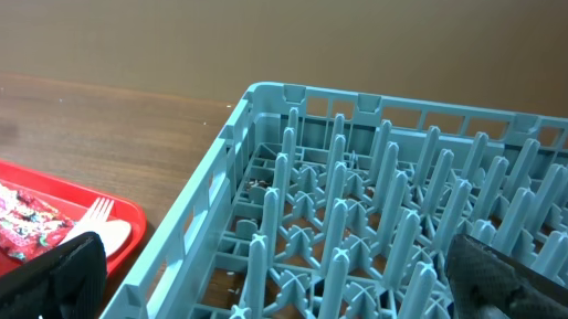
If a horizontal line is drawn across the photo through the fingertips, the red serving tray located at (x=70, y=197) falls above it.
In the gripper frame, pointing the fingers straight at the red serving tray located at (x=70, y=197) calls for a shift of 219 mm to the left and 160 mm down.
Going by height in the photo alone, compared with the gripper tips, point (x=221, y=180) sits higher.
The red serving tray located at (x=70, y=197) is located 359 mm from the end effector's fingertips.
